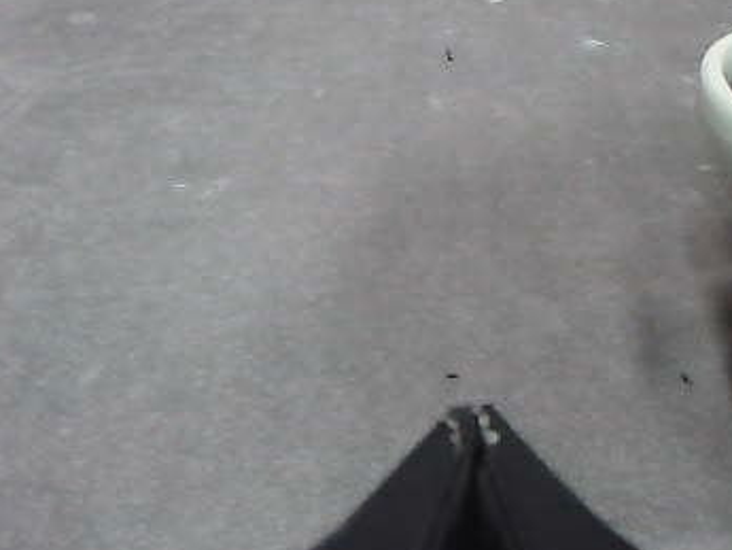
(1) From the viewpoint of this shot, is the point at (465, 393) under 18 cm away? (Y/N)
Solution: N
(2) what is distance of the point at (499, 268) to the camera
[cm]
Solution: 35.1 cm
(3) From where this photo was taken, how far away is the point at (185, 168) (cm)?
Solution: 42.7 cm
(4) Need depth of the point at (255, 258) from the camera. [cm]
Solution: 36.9 cm
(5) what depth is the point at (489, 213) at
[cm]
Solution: 38.1 cm
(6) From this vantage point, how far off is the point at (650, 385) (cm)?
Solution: 29.6 cm
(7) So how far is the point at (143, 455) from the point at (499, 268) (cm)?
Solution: 13.9 cm
